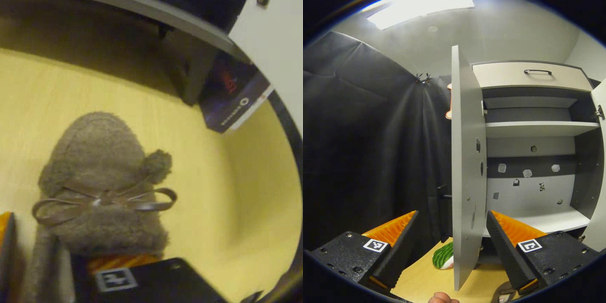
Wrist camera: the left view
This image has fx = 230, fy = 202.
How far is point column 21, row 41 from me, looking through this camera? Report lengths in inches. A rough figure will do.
The camera is 12 in from point column 21, row 41.

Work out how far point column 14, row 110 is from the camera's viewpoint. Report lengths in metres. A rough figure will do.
Maybe 0.22 m.

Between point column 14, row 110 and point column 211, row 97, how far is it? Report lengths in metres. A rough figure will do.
That's roughly 0.32 m.

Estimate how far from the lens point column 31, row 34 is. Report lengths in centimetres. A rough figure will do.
It's about 31 cm away.

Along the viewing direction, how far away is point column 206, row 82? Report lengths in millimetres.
That's 373 mm.

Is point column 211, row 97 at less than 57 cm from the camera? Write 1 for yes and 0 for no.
1

